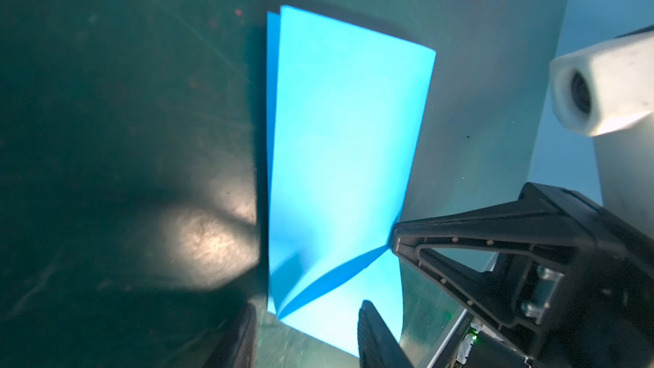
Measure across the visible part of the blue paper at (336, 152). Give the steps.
True size ≈ 13.2 cm
Endpoints: (314, 336), (352, 25)
Size in the image = √((352 - 314)² + (336 - 25)²) = 313 px
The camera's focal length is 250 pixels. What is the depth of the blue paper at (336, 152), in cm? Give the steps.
Distance = focal length × true size / size in the image = 250 × 13.2 / 313 = 10.5 cm
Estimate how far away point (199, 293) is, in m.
0.083
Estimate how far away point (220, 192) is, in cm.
8.0
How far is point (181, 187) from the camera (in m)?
0.072
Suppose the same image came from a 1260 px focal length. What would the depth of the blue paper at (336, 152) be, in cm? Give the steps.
Distance = focal length × true size / size in the image = 1260 × 13.2 / 313 = 53.1 cm
